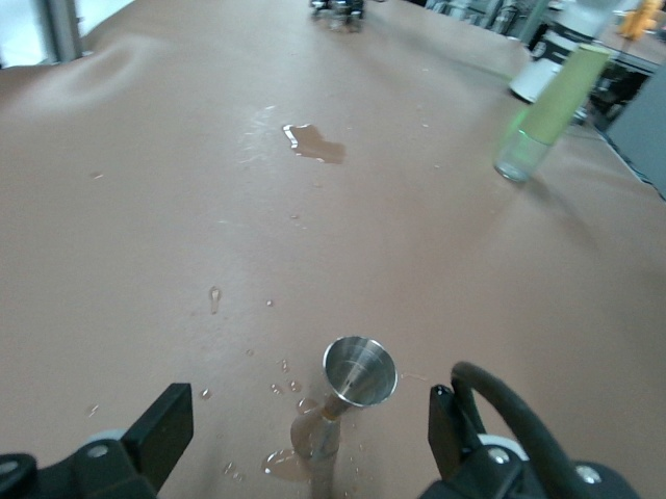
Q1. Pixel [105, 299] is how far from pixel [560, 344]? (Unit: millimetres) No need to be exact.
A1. 503 millimeters

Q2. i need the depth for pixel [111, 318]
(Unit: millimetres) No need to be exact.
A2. 352 millimeters

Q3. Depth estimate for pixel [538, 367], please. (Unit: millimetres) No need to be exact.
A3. 453 millimeters

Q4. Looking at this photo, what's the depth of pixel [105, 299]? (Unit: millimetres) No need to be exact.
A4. 362 millimeters

